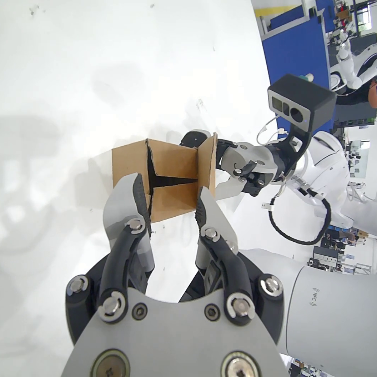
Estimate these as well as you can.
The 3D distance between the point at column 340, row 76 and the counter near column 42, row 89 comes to 105.9 in.
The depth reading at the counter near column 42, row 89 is 6.2 in.
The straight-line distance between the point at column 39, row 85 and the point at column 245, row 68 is 19.3 in.
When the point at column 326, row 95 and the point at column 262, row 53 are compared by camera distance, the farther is the point at column 262, row 53.
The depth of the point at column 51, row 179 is 6.6 in.
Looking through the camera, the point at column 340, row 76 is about 72.0 in away.
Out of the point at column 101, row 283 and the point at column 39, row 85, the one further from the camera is the point at column 39, row 85.
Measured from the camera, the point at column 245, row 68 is 18.4 in away.
